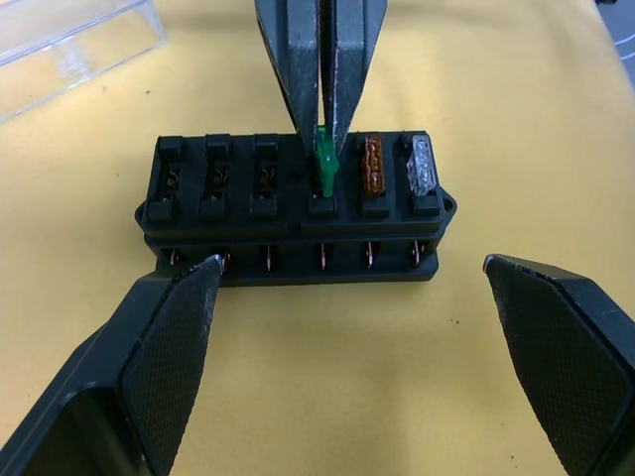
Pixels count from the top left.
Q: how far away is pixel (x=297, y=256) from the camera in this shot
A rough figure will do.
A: 5in
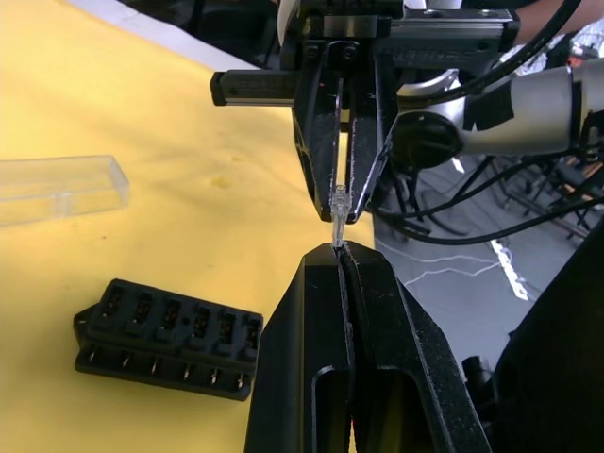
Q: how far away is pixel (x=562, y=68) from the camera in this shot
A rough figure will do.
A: 12in
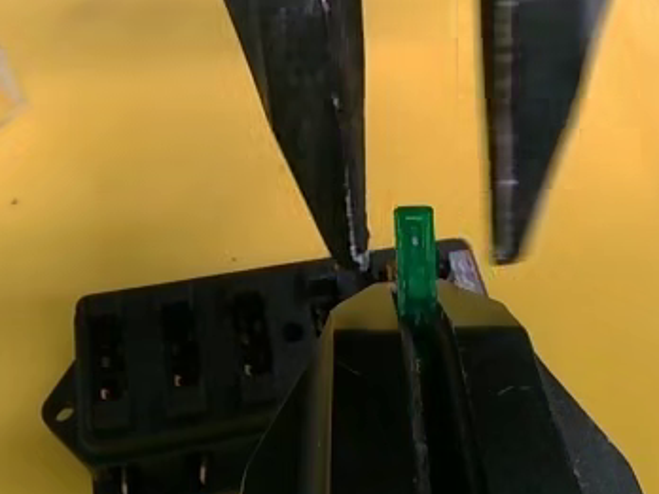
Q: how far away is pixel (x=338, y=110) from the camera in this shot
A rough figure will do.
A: 3in
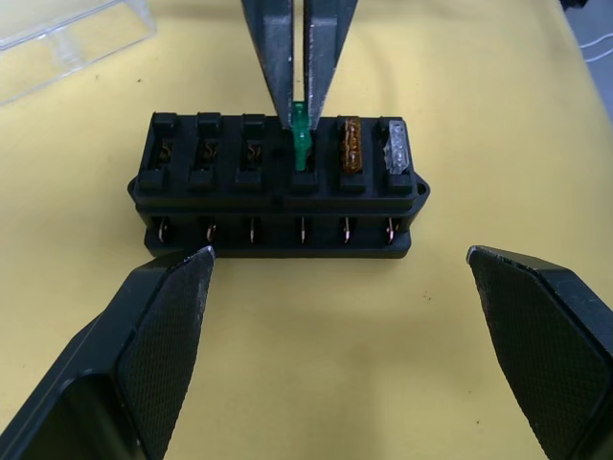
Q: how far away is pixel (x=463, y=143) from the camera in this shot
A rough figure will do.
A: 7in
